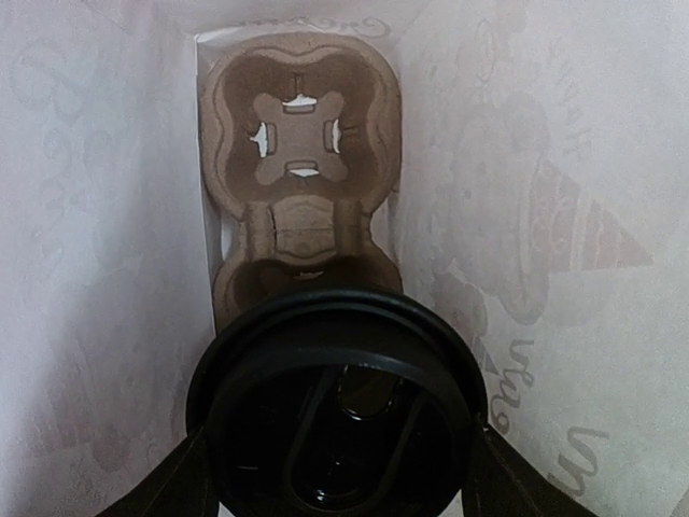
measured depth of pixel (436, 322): 95 millimeters.
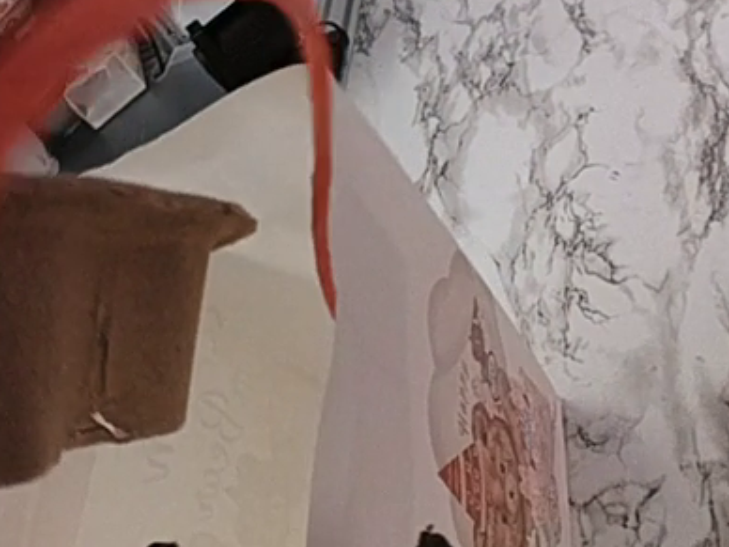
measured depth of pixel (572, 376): 370 millimeters.
